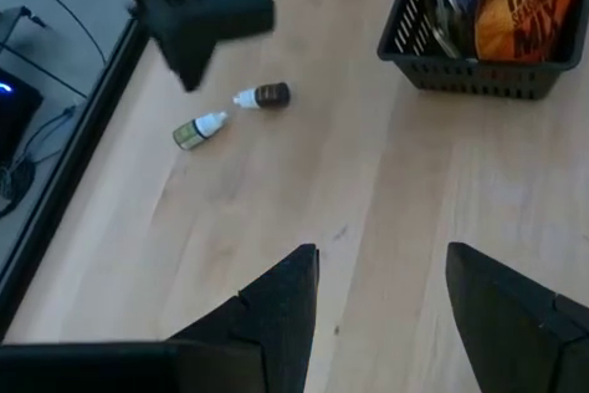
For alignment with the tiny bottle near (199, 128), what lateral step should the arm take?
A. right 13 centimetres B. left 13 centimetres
B. left 13 centimetres
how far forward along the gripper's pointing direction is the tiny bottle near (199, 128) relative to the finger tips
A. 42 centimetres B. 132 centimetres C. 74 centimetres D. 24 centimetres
D. 24 centimetres
